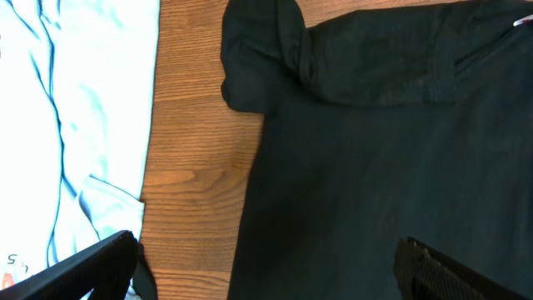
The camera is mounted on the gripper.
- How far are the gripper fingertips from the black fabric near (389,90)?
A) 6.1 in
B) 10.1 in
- B
